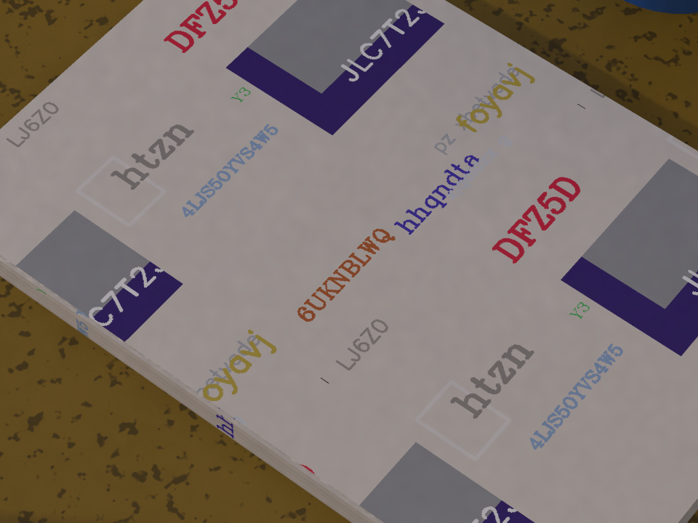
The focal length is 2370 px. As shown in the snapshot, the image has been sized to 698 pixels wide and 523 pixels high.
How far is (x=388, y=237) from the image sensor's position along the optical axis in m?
0.67

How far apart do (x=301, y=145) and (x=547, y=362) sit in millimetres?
101

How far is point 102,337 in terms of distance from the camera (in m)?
0.66

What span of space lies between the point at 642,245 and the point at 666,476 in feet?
0.25

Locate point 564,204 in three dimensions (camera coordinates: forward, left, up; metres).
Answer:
(0.681, -0.062, 0.016)

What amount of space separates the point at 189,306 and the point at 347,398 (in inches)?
2.08

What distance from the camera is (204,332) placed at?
65.4 cm

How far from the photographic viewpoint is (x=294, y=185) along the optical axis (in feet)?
2.24

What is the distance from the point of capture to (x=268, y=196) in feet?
2.23

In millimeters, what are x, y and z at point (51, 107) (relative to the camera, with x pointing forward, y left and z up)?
(698, 87, 45)

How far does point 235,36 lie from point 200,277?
88 millimetres

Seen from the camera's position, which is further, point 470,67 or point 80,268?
point 470,67

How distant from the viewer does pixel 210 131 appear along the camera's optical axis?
2.276ft

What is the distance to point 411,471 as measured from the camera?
0.63 m

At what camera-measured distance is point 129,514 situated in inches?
24.89

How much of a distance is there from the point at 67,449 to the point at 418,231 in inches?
4.63

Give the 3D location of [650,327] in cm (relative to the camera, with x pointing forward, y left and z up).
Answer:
(65.8, -8.4, -1.8)

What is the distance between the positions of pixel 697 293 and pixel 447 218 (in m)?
0.07

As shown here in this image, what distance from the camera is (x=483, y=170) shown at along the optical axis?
27.06 inches
